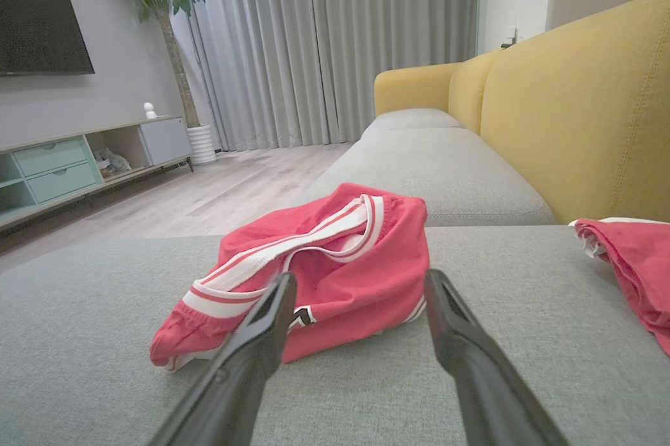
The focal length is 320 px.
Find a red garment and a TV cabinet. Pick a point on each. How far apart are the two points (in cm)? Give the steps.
Red garment: pixel (330, 269), depth ≈ 23.7 cm
TV cabinet: pixel (42, 173), depth ≈ 171.7 cm
Offset across the image ≈ 182.0 cm
Depth offset = 171.7 - 23.7 = 148.0 cm
Distance = √(offset across the image² + depth offset²) = √(182.0² + 148.0²) = 234.6 cm
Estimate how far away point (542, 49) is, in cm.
81.5
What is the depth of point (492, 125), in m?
1.258
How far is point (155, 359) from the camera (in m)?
0.216
